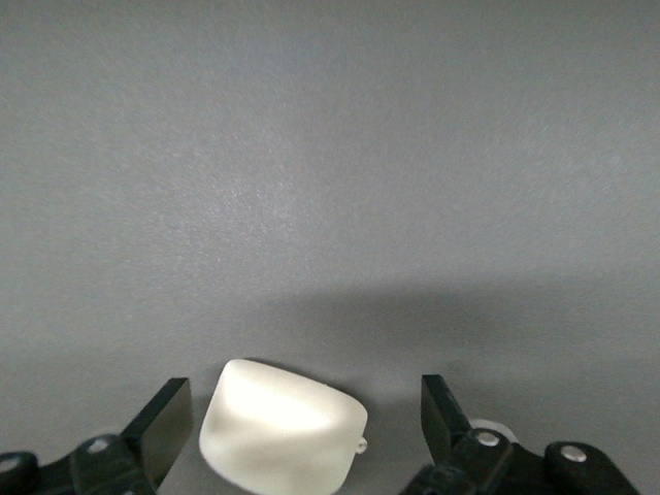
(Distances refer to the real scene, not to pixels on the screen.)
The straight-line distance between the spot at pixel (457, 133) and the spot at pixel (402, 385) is 12 centimetres.
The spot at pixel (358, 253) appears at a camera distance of 18 centimetres.
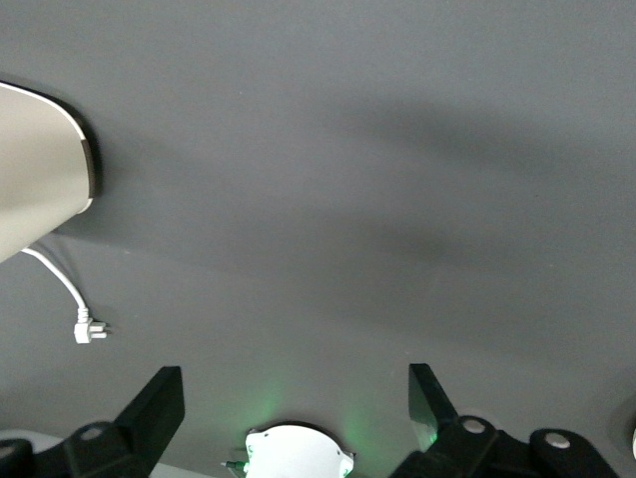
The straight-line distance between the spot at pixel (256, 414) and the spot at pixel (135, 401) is 57 centimetres.
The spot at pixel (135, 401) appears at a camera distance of 12 centimetres.
